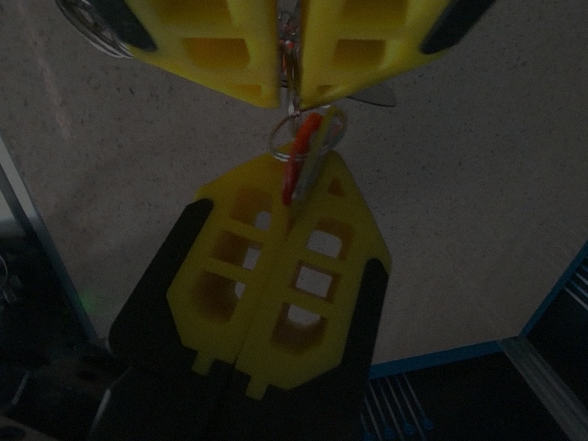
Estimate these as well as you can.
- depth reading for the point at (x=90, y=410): 86 millimeters
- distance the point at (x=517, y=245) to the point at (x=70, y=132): 554 millimeters
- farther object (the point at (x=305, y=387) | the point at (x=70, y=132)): The point at (x=70, y=132)
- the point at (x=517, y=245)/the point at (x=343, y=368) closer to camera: The point at (x=343, y=368)
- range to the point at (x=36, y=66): 247 millimeters
